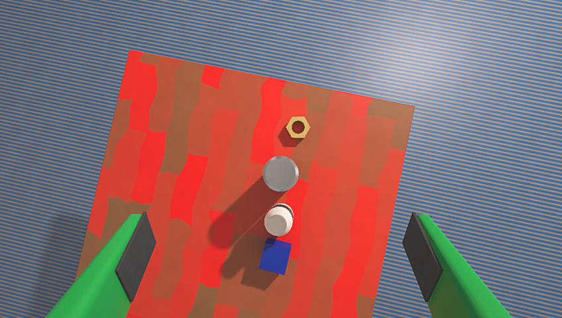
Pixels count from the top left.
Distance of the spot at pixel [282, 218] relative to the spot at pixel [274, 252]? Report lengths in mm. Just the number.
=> 97
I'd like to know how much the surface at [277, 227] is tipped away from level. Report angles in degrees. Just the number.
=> 0
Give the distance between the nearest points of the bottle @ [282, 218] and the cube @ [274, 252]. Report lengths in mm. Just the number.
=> 22
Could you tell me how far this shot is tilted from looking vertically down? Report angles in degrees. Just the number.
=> 4
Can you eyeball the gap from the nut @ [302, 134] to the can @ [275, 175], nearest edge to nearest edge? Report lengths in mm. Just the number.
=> 41
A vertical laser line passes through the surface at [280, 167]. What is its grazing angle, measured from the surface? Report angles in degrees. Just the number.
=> 90
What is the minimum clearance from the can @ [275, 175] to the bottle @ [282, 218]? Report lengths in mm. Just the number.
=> 29
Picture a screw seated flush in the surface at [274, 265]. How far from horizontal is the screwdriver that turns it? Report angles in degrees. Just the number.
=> 90
